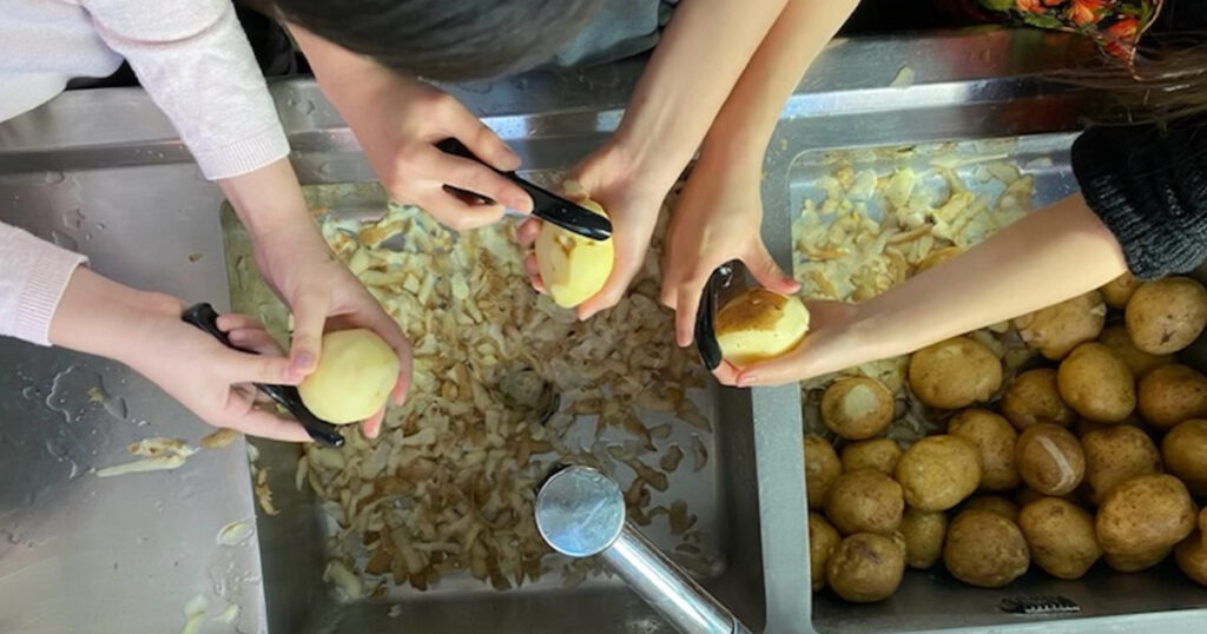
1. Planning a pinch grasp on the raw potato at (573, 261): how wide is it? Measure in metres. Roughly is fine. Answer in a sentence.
The raw potato at (573, 261) is approximately 0.05 metres in width.
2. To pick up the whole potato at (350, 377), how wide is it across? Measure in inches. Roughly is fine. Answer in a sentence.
The whole potato at (350, 377) measures 3 inches across.
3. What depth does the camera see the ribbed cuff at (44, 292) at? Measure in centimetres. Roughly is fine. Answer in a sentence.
In camera coordinates, the ribbed cuff at (44, 292) has a depth of 112 centimetres.
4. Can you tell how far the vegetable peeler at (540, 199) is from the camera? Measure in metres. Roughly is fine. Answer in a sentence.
Relative to the camera, the vegetable peeler at (540, 199) sits at a depth of 1.07 metres.
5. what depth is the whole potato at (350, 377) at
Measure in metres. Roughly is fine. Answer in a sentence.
Seen from the camera, the whole potato at (350, 377) lies at a depth of 1.13 metres.
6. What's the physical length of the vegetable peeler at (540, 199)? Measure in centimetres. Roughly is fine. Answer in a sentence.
The longest measurement of the vegetable peeler at (540, 199) is around 13 centimetres.
